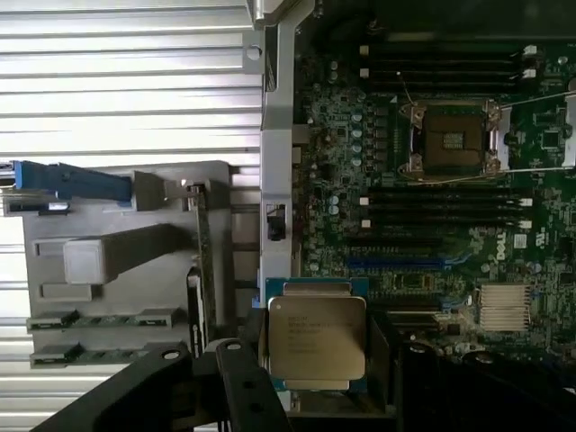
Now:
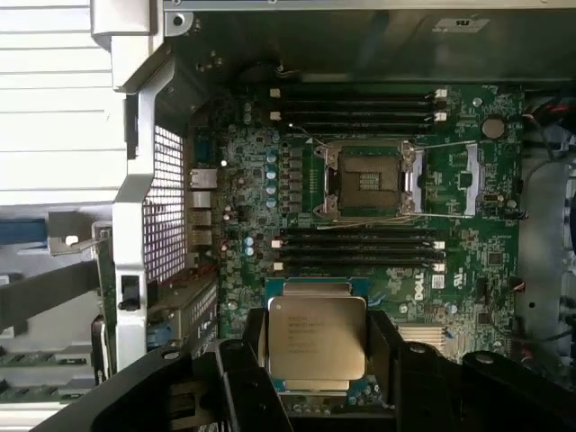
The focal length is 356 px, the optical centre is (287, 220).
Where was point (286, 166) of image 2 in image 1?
[371, 125]
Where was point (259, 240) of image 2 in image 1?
[343, 200]
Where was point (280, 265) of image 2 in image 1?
[368, 222]
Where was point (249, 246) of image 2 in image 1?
[335, 204]
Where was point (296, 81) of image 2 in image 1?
[381, 40]
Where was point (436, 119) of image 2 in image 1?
[525, 76]
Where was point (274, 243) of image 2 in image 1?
[362, 200]
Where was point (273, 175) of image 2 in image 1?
[359, 133]
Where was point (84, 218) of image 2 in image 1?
[161, 179]
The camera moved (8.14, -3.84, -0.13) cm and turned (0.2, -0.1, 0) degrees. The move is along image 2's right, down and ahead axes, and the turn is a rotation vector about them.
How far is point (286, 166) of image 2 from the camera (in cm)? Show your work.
In image 1: (371, 125)
Lens distortion: small
Without the rotation = (371, 125) rotated by (-0.2, 0.1, 0) degrees = (372, 126)
Disparity in x = 372 - 286 = 86 px
Pixels from centre = 372 - 287 = 85 px
Depth = (focal length * move right - pixels from centre * move ahead) / disparity = (356 * 8.14 - 85 * (-0.13)) / 86 = (2897.84 - (-11.05)) / 86 = 2908.89 / 86 = 33.8 cm
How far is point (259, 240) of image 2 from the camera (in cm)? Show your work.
In image 1: (343, 200)
Lens distortion: small
Without the rotation = (343, 200) rotated by (-0.2, 0.1, 0) degrees = (344, 201)
Disparity in x = 344 - 259 = 85 px
Pixels from centre = 344 - 287 = 57 px
Depth = (focal length * move right - pixels from centre * move ahead) / disparity = (356 * 8.14 - 57 * (-0.13)) / 85 = (2897.84 - (-7.41)) / 85 = 2905.25 / 85 = 34.2 cm
